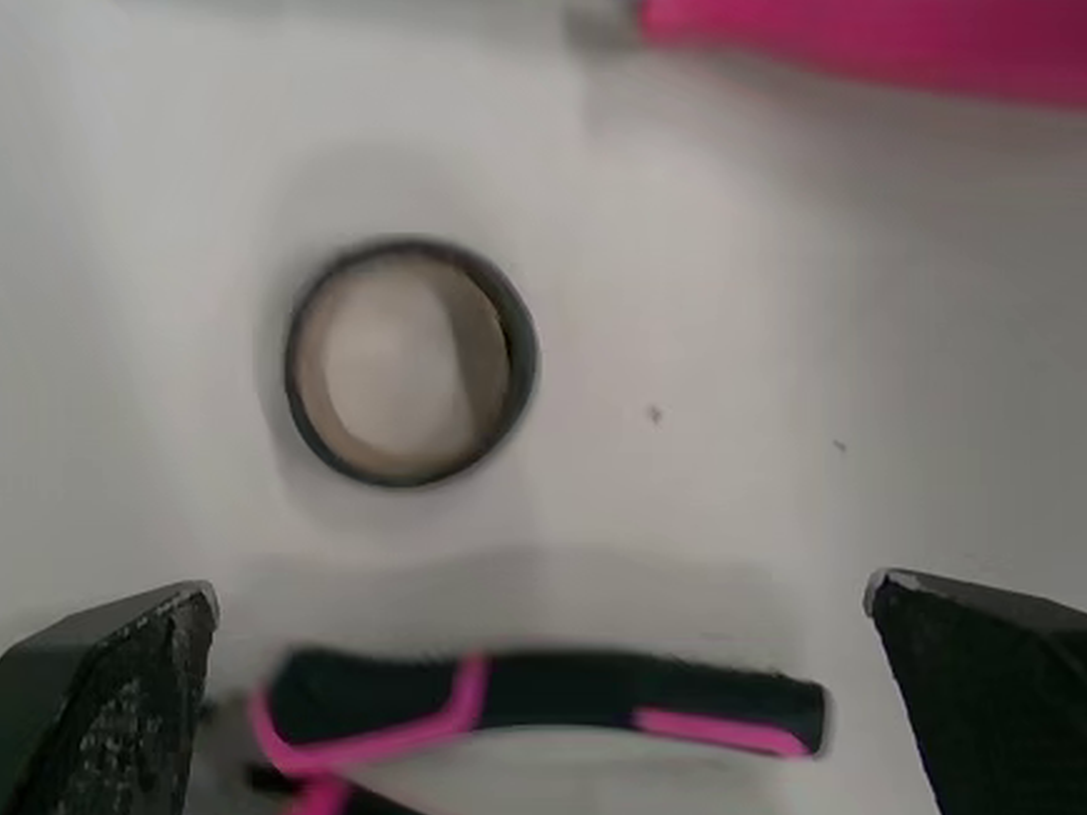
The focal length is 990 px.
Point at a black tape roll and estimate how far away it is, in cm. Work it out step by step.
Position in the image: (488, 318)
Opposite edges: (286, 363), (536, 363)
Size in pixels = 536 - 286 = 250 px
Physical size ≈ 3.8 cm
Distance = focal length × physical size / size in pixels = 990 × 3.8 / 250 = 15.0 cm
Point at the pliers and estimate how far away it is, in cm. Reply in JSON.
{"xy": [338, 711], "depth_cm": 15.1}
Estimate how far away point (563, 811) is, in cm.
17.4
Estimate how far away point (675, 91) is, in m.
0.145
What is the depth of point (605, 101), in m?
0.147
